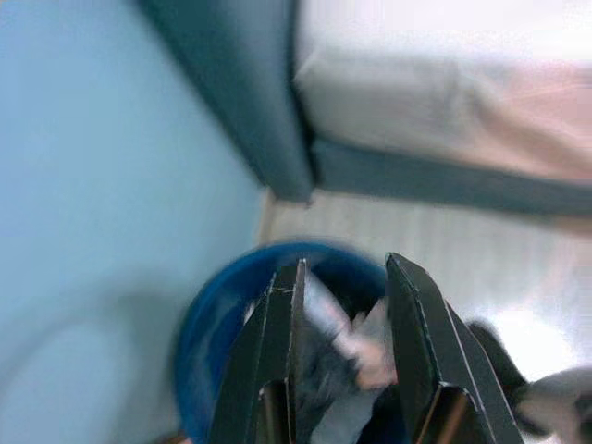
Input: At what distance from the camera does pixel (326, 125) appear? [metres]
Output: 0.487
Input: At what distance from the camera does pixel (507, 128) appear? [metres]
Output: 0.406
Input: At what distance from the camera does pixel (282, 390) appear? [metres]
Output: 0.070
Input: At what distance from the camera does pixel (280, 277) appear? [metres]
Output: 0.097
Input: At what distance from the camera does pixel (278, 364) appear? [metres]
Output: 0.072
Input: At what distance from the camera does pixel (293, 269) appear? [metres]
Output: 0.101
